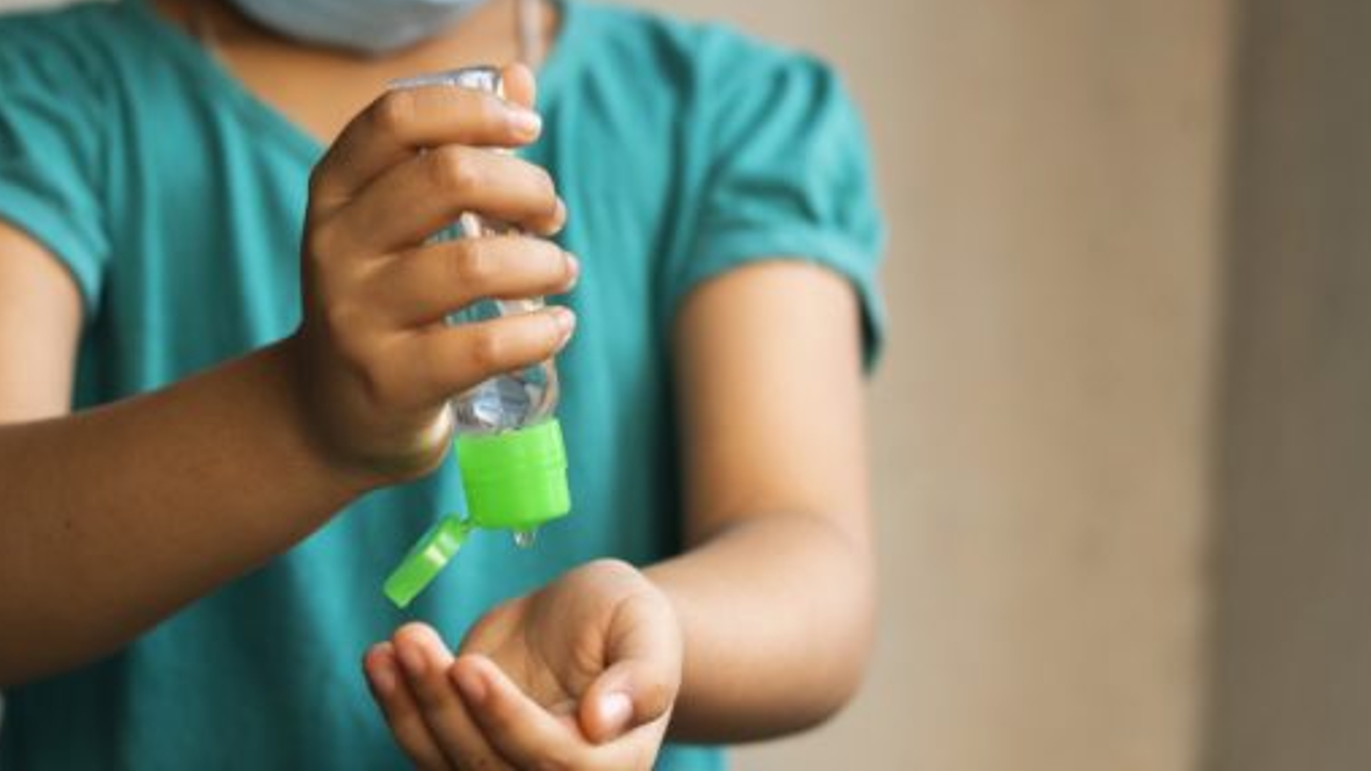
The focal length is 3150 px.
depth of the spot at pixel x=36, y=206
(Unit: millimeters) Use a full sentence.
The spot at pixel x=36, y=206 appears at a camera distance of 1017 mm.
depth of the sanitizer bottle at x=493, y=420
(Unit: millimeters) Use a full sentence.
The sanitizer bottle at x=493, y=420 appears at a camera distance of 840 mm.
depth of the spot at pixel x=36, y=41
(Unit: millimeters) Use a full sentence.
The spot at pixel x=36, y=41 appears at a camera distance of 1085 mm.
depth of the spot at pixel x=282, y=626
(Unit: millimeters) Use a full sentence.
The spot at pixel x=282, y=626 appears at a camera distance of 1037 mm.
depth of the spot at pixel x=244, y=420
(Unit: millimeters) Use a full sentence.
The spot at pixel x=244, y=420 appears at a camera distance of 851 mm.
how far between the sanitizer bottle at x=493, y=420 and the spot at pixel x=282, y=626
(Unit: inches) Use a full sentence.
Going straight from the sanitizer bottle at x=493, y=420 to the spot at pixel x=282, y=626 covers 8.9 in.
